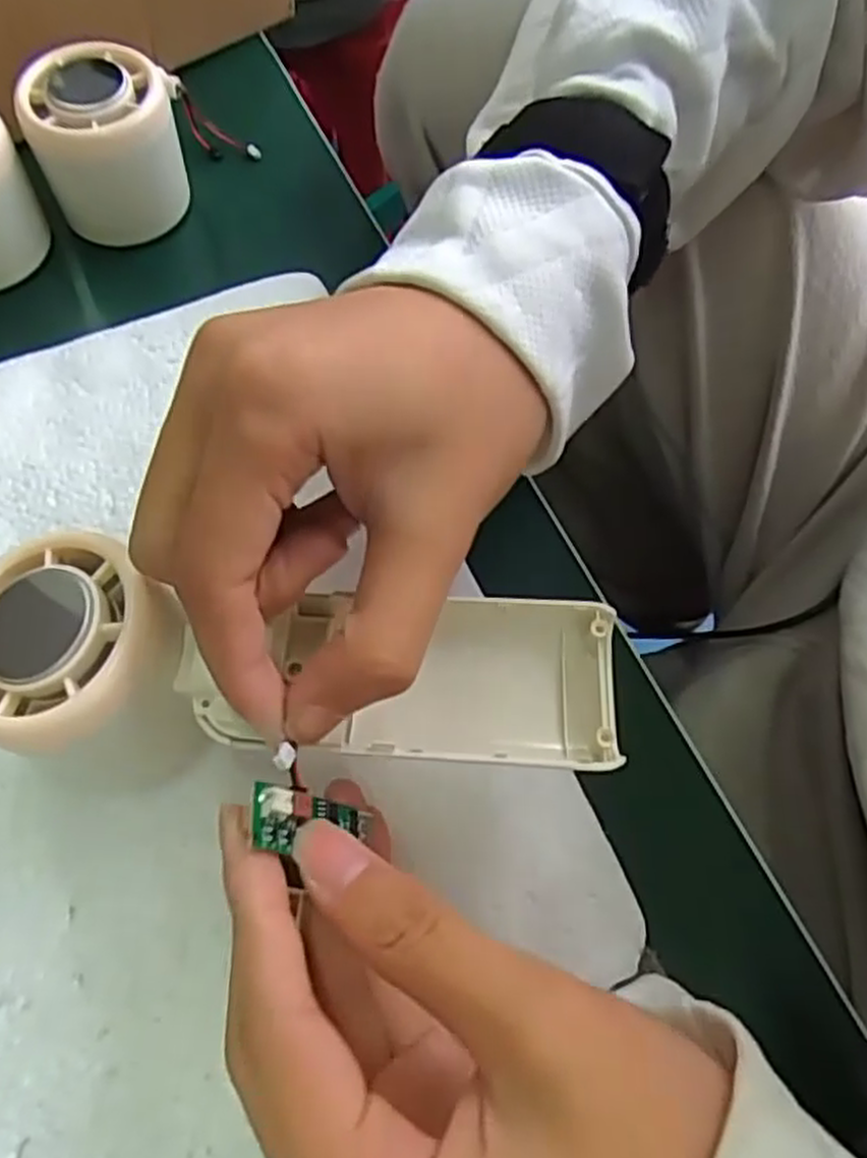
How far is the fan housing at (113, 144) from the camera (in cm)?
32.3
